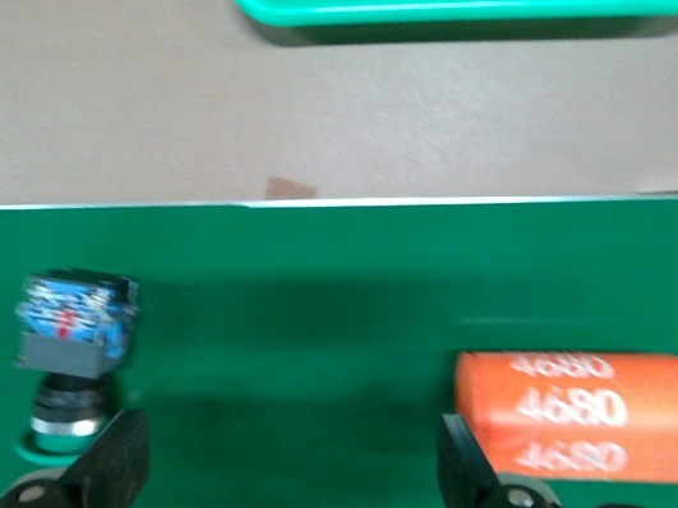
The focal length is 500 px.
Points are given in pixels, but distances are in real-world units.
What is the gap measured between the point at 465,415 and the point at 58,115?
0.28m

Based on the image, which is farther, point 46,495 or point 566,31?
point 566,31

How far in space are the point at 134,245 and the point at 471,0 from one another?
0.20 m

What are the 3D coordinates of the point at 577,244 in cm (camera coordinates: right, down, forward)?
(9.9, -0.4, 20.5)

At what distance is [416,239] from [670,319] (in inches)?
4.30

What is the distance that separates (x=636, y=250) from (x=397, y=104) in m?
0.14

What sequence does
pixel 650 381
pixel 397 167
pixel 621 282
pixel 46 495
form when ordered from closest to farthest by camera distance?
1. pixel 46 495
2. pixel 650 381
3. pixel 621 282
4. pixel 397 167

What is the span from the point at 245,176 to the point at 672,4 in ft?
0.75

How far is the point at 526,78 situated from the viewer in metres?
0.27

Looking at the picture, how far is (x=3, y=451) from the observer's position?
0.770ft

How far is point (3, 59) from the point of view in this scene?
0.946 ft

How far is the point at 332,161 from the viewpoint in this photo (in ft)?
0.91

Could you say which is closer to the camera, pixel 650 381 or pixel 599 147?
pixel 650 381

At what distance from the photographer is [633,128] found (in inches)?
10.38

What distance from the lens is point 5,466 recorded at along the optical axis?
0.772 feet

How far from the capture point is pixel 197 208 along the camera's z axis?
21.6 centimetres

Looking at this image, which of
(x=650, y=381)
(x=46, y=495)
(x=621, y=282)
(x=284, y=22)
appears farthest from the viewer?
(x=284, y=22)

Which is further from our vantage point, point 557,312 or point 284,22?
point 284,22

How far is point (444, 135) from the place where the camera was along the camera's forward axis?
0.892ft

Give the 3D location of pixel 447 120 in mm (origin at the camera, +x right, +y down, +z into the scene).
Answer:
(60, -73, 271)

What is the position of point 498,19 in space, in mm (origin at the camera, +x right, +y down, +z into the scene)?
(86, -126, 263)

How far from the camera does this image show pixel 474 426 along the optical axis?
181mm

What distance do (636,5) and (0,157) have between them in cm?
35.9
